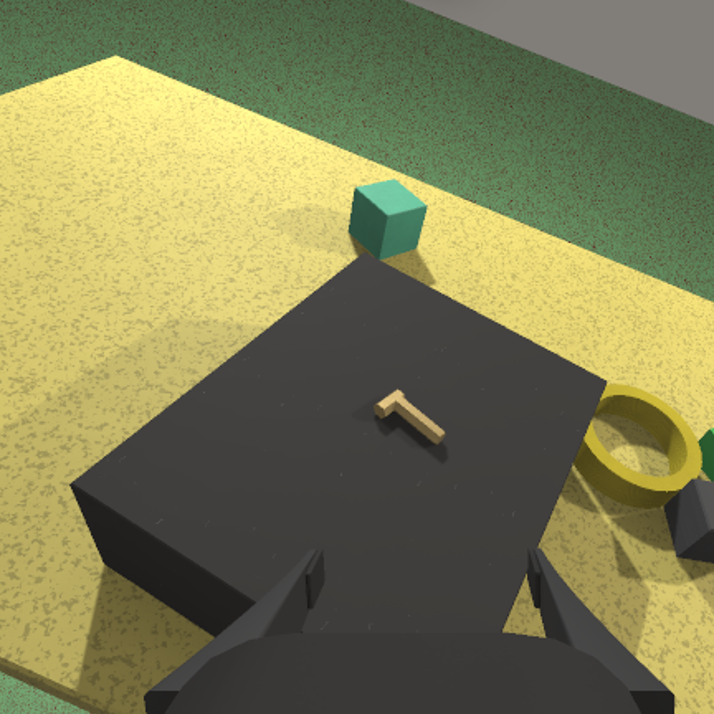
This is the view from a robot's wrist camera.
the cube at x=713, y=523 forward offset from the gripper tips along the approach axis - 17.9 cm
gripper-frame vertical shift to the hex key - Up: 1.8 cm
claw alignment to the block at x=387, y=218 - Left: 4.8 cm, up: 14.1 cm
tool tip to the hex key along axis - 12.7 cm
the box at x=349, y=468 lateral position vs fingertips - Left: 4.1 cm
